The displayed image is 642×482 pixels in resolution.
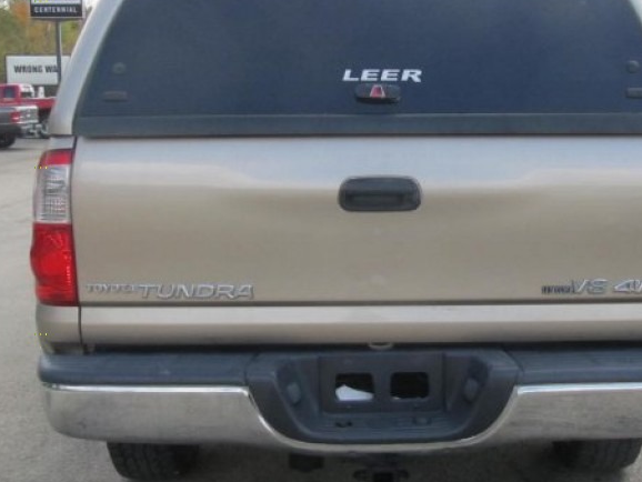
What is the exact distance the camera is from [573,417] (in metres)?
2.92

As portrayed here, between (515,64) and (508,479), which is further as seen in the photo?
(508,479)

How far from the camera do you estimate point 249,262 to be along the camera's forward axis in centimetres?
305

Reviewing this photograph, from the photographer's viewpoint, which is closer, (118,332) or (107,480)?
(118,332)

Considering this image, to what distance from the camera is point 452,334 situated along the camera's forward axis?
3052 mm

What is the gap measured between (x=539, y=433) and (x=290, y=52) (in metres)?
1.46

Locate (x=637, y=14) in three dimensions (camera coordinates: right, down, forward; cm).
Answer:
(107, -77, 317)

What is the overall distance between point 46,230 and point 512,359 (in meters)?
1.53

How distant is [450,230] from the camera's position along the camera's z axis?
2999 mm

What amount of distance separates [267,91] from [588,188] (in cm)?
108

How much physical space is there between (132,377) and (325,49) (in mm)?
1224

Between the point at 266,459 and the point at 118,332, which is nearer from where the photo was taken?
the point at 118,332

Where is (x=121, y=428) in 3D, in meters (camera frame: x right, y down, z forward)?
(-0.61, 0.57, 3.02)

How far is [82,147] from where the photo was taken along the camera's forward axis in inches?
121

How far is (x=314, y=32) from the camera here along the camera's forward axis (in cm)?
321

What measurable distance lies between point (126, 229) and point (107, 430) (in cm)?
62

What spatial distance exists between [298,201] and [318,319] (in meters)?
0.38

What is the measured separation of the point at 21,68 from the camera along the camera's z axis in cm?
5099

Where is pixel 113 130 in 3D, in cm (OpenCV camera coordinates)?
(-65, -35, 306)

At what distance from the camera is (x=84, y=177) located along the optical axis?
120 inches

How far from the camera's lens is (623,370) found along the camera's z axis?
2931mm
